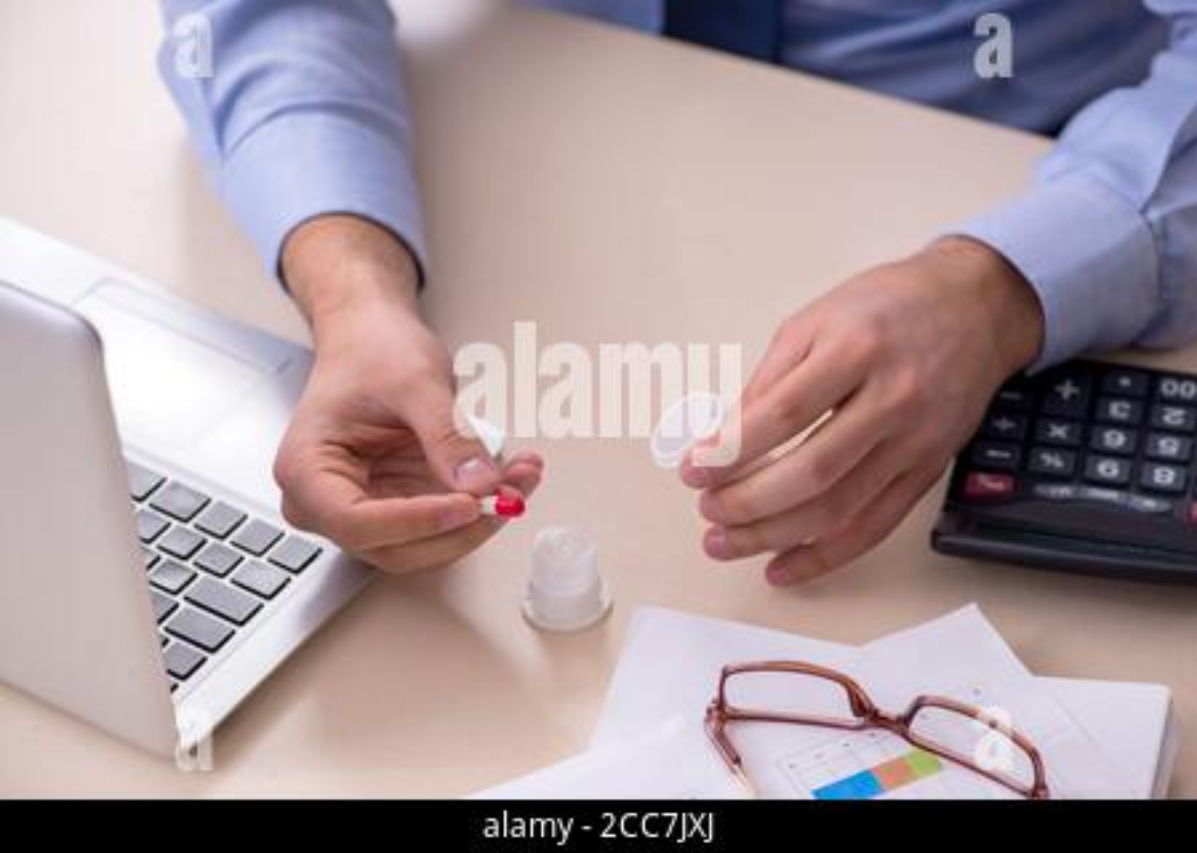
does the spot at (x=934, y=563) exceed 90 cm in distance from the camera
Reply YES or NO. YES
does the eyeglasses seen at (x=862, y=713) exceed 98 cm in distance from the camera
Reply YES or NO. YES
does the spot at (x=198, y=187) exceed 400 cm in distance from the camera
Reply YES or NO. NO
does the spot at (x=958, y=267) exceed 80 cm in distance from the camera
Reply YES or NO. YES
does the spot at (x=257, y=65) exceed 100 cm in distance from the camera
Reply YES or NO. YES
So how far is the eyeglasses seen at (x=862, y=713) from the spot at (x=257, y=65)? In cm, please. Around 50.1 cm, point to point.
